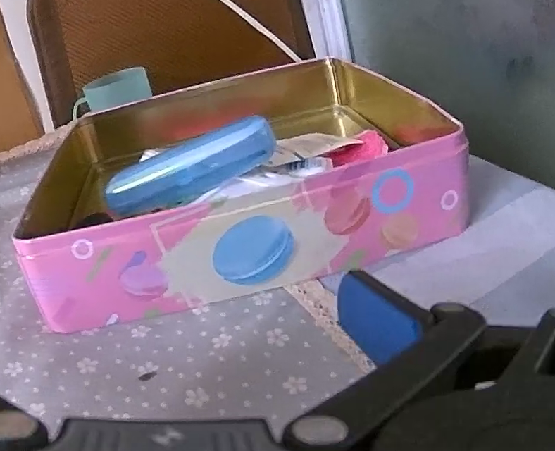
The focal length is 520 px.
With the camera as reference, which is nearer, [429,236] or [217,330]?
[217,330]

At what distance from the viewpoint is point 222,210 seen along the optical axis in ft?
0.97

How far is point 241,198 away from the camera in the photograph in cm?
29.3

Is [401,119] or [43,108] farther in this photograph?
[43,108]

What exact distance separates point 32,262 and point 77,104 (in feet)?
1.20

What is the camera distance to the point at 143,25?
60.3 cm

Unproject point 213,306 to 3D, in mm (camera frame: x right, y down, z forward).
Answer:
(-39, 50, 320)

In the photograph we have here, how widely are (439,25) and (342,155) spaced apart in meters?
0.20

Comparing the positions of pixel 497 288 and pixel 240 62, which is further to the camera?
pixel 240 62

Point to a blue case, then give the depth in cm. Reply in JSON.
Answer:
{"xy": [190, 168], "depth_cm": 39.1}

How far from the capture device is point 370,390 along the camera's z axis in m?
0.07

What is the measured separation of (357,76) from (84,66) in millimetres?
334

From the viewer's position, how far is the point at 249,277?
1.047 ft

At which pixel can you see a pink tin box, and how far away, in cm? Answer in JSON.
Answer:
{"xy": [176, 270], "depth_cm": 30.7}

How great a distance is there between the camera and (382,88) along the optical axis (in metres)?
0.46

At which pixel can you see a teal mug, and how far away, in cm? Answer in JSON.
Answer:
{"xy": [116, 90], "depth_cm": 56.9}

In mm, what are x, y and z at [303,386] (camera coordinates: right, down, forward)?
(15, 81, 254)

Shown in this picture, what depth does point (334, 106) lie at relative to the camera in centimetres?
59.6

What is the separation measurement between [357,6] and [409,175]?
42.6 centimetres

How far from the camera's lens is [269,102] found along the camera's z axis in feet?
1.93
